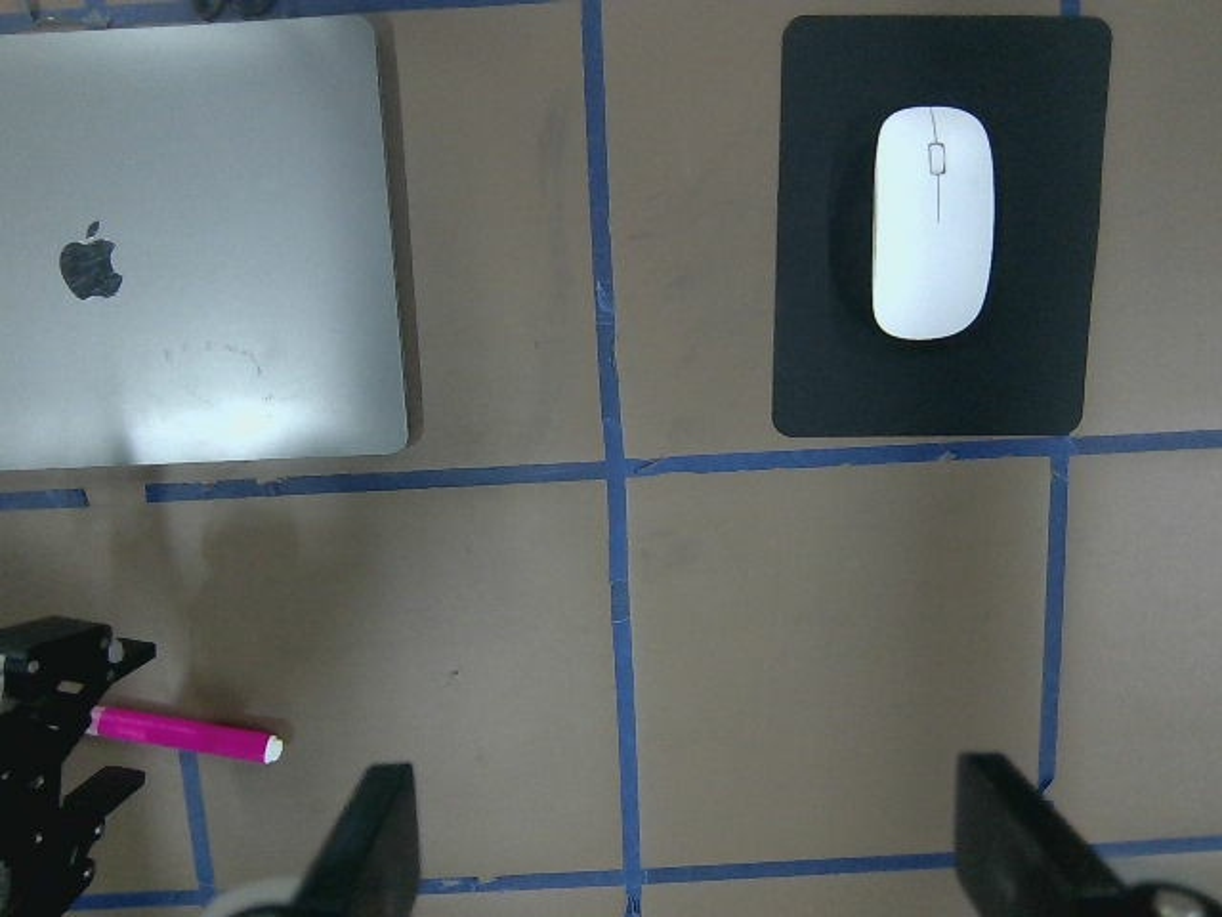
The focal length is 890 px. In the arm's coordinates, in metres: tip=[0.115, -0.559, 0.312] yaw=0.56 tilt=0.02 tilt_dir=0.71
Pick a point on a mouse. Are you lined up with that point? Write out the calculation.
Mouse: at (936, 190)
Spot straight below the gripper: (633, 509)
Gap right in the picture: about 0.150 m
Gap up in the picture: about 0.157 m
Picture right, in the arm's axes = (cos(yaw), sin(yaw)) = (cos(0.56), sin(0.56)) = (0.847, 0.531)
Picture up, in the arm's axes = (-sin(yaw), cos(yaw)) = (-0.531, 0.847)
Move = gap right * picture right + gap up * picture up = 0.150 * (0.847, 0.531) + 0.157 * (-0.531, 0.847) = (0.044, 0.213) m
New position = tip + move = (0.115, -0.559) + (0.044, 0.213) = (0.159, -0.346) m
Length of the move = sqrt(0.044^2 + 0.213^2) = 0.217 m
Lined up (within 0.02 m)? 0.217 >= 0.02, so no
